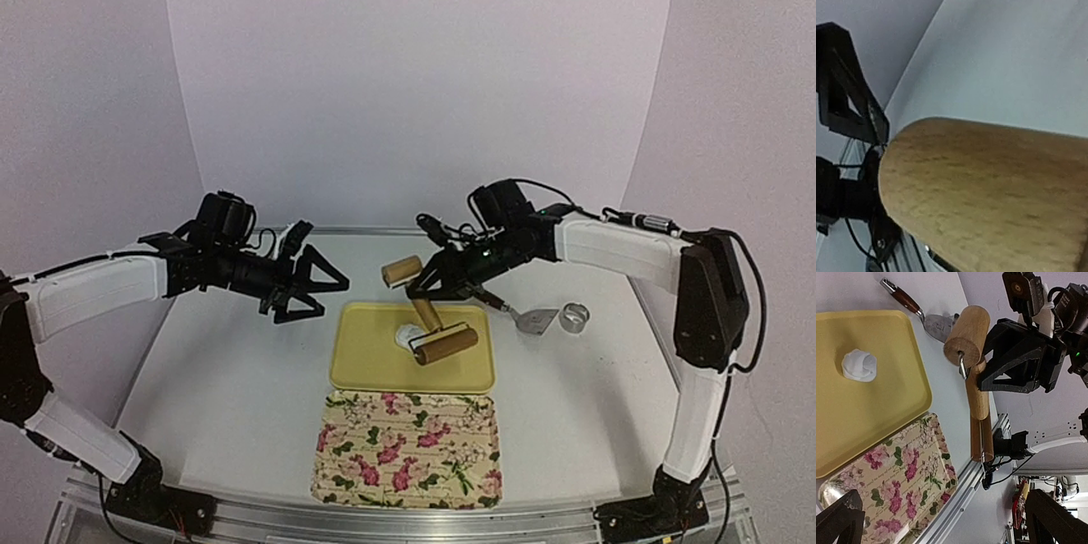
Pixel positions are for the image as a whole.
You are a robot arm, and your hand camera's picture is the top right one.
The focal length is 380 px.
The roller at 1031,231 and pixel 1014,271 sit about 7 mm from each other.
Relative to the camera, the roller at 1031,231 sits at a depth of 52 mm.
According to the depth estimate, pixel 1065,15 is 367 mm from the camera.
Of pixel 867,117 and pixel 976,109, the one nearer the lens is pixel 867,117.
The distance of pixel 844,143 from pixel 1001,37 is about 455 mm.
